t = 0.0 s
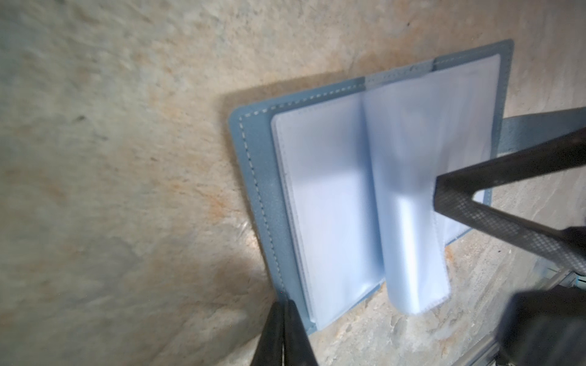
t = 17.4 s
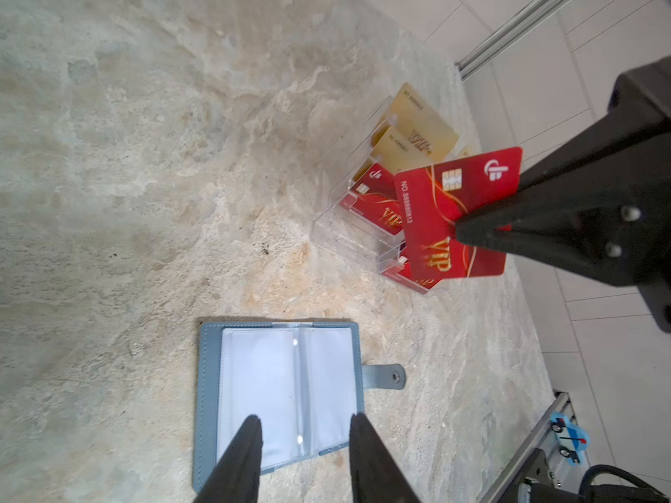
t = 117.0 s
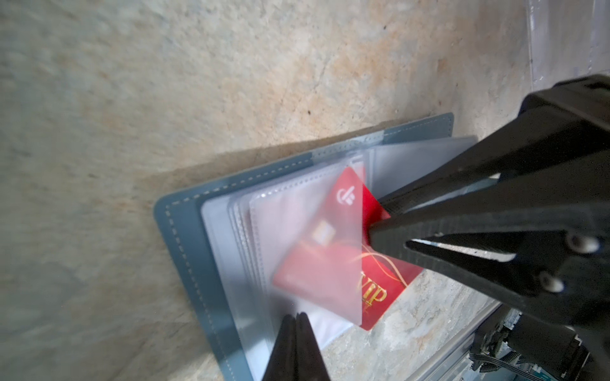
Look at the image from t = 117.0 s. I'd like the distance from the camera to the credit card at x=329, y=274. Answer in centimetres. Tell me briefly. The depth is 9.9 centimeters.
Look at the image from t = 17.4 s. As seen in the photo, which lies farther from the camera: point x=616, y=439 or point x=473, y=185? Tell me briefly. I think point x=616, y=439.
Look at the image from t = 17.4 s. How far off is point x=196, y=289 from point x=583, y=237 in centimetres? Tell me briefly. Best guess: 23.9 centimeters.
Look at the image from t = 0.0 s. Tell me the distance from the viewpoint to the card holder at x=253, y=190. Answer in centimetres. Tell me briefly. Looks like 7.7 centimeters.
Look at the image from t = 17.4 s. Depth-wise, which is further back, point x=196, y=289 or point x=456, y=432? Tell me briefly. That's point x=456, y=432.
